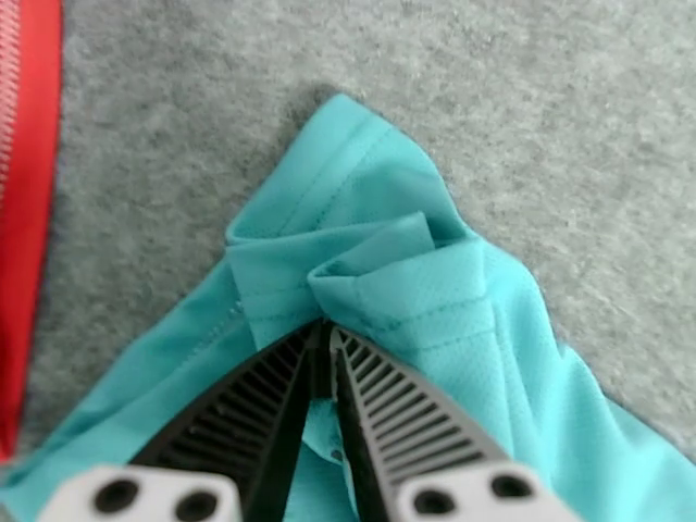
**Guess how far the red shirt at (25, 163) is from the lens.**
~12.8 cm

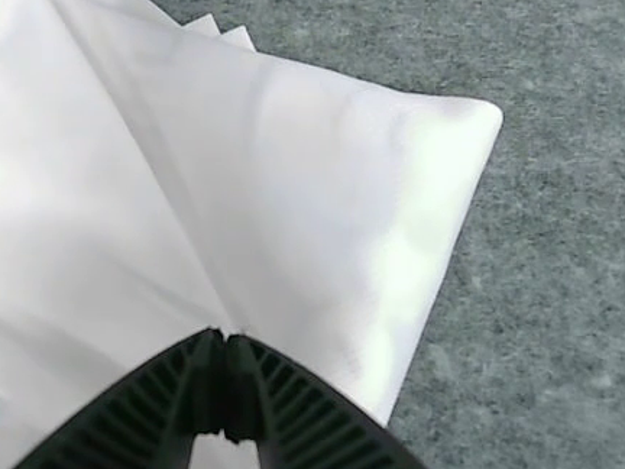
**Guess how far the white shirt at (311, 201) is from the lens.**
~16.2 cm

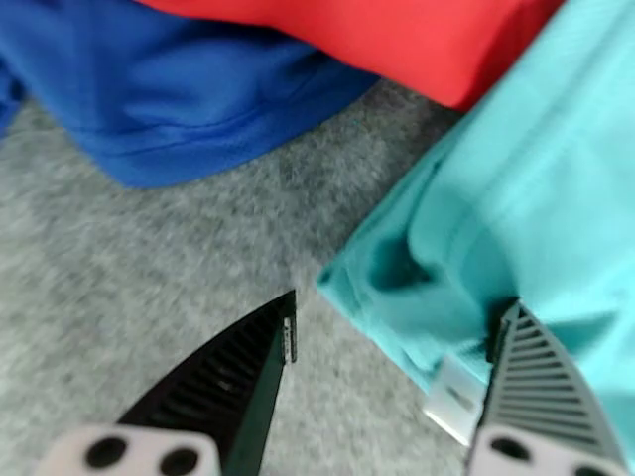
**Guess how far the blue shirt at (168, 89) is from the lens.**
~9.8 cm

